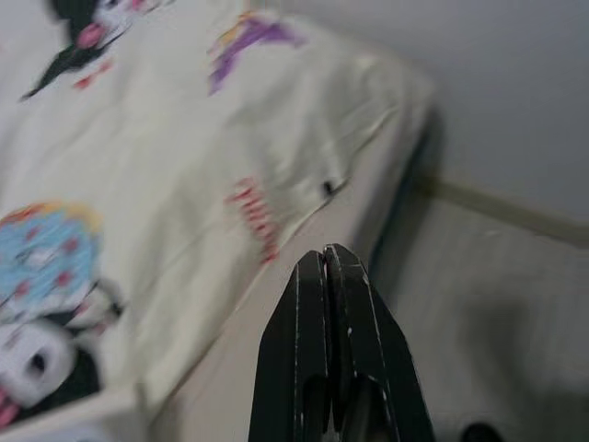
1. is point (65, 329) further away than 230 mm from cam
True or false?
true
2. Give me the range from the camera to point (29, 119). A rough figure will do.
478 mm
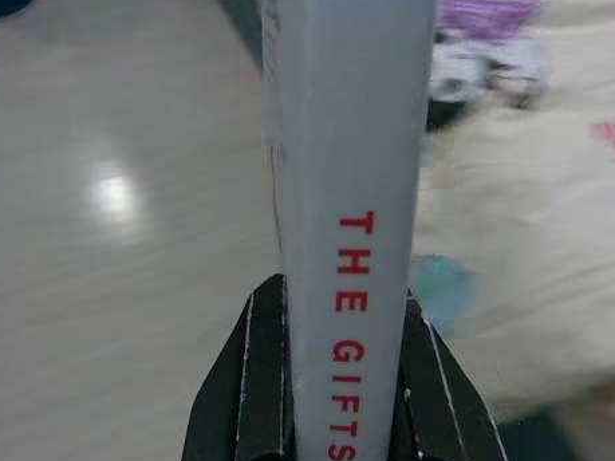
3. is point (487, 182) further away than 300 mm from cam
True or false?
true
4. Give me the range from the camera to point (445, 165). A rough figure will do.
594 mm
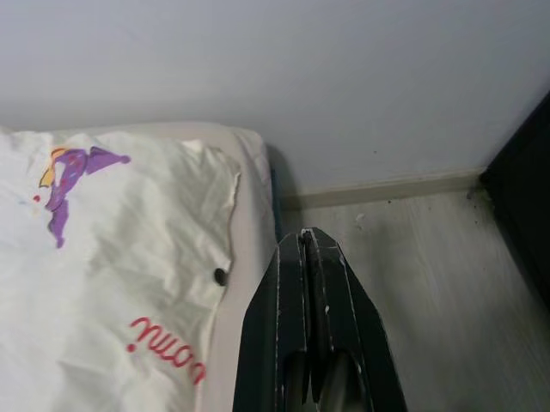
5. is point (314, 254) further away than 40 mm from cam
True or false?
true
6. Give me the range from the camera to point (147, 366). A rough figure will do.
338 mm
